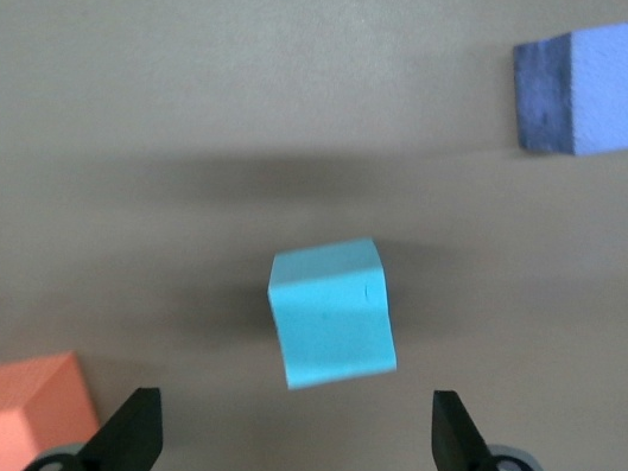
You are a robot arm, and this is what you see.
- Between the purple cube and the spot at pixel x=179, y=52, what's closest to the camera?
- The purple cube.
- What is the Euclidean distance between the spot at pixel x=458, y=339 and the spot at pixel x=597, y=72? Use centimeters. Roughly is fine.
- 19 cm.
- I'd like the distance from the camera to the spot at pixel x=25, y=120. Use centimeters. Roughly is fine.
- 27 cm.
